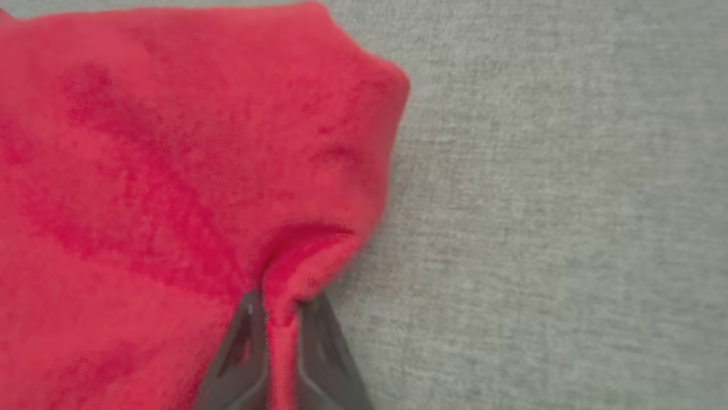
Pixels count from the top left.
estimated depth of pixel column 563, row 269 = 0.099m
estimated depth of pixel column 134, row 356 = 0.086m
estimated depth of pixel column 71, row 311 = 0.089m
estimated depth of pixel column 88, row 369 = 0.083m
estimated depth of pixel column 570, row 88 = 0.127m
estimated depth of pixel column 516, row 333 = 0.093m
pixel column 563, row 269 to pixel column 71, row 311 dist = 0.100m
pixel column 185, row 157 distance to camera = 0.097m
